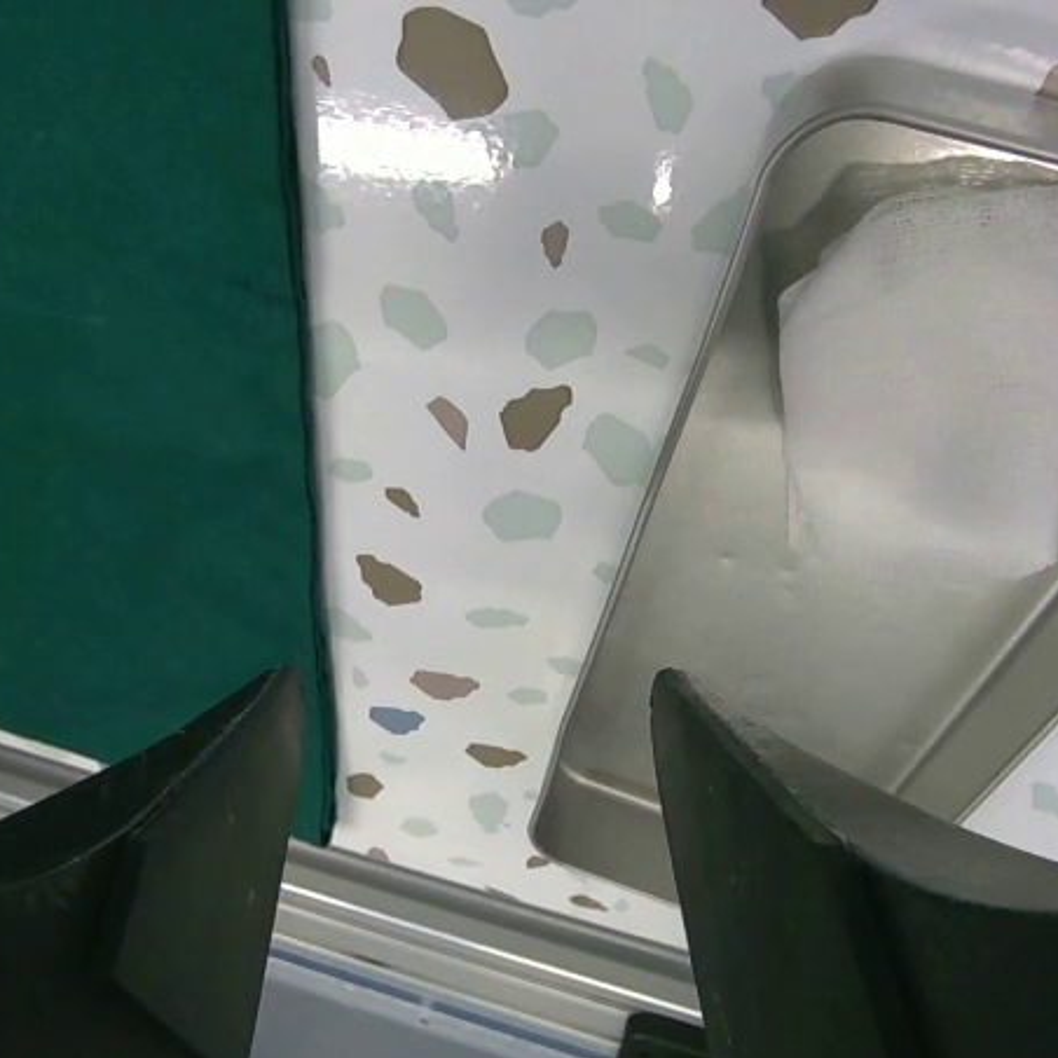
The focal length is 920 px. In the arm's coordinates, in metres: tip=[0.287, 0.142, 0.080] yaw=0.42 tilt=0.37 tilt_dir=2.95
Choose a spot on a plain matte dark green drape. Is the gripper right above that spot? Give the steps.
Plain matte dark green drape: at (10, 279)
Spot straight below the gripper: (578, 460)
Offset right in the picture: about -0.138 m
Offset up in the picture: about 0.028 m
Picture right, in the arm's axes = (cos(yaw), sin(yaw)) = (cos(0.42), sin(0.42)) = (0.913, 0.408)
Picture up, in the arm's axes = (-sin(yaw), cos(yaw)) = (-0.408, 0.913)
Move = offset right * picture right + offset up * picture up = -0.138 * (0.913, 0.408) + 0.028 * (-0.408, 0.913) = (-0.137, -0.031) m
Goal = tip + move = (0.287, 0.142) + (-0.137, -0.031) = (0.150, 0.111) m
Distance to move = sqrt((-0.137)^2 + (-0.031)^2) = 0.140 m
Lined up (within 0.02 m)? 0.140 >= 0.02, so no
